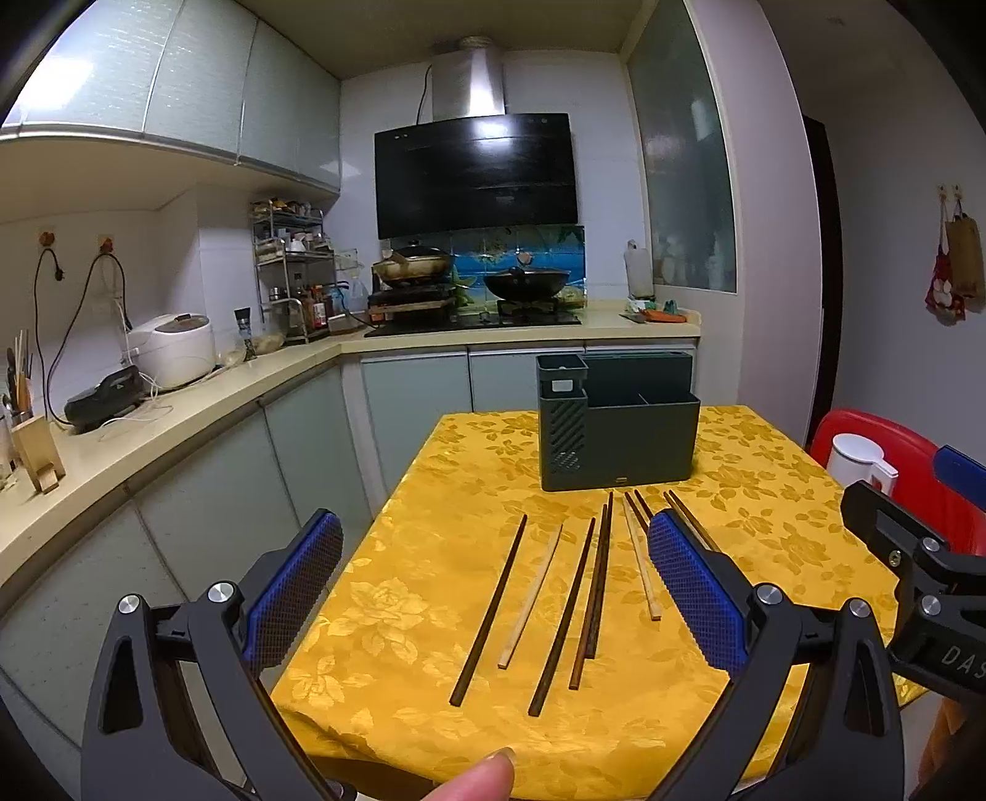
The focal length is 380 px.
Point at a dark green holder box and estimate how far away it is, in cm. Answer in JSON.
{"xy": [617, 418], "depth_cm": 44.0}
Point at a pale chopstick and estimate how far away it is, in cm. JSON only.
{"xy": [553, 543], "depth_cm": 38.0}
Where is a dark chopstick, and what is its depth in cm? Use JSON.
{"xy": [539, 699], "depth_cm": 20.7}
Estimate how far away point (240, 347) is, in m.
1.059
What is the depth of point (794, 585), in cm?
25.1
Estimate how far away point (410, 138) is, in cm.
129.2
